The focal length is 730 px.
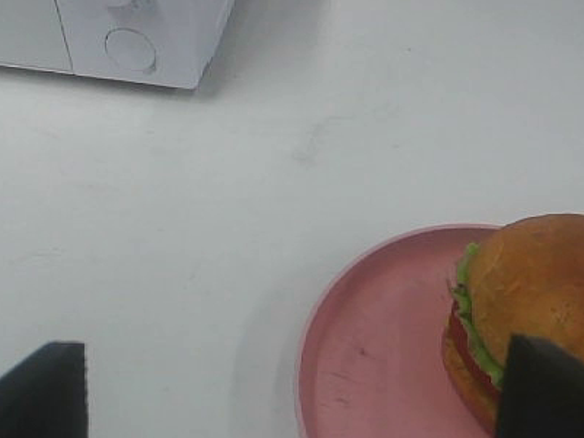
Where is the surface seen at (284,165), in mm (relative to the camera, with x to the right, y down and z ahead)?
(-5, -38, 506)

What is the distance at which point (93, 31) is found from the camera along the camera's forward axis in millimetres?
502

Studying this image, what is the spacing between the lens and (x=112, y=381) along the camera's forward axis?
39.6 centimetres

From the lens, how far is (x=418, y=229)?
432 mm

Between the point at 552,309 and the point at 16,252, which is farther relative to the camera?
the point at 16,252

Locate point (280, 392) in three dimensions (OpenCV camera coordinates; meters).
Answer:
(-0.006, 0.093, 0.395)

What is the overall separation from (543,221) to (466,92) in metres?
0.235

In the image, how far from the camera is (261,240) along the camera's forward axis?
0.461 m

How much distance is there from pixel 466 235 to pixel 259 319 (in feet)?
0.437

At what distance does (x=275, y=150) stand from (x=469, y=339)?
221mm

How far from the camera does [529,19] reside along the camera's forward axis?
63.1cm

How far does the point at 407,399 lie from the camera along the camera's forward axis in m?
0.389

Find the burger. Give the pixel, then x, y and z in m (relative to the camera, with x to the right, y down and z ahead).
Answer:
(577, 319), at (0.122, 0.043, 0.314)

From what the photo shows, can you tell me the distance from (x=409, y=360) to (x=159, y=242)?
170 mm

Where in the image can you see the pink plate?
(382, 408)

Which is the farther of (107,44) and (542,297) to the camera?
(107,44)

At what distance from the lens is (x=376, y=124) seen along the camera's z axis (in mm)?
536

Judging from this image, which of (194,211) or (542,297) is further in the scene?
(194,211)

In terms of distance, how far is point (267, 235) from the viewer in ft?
1.526
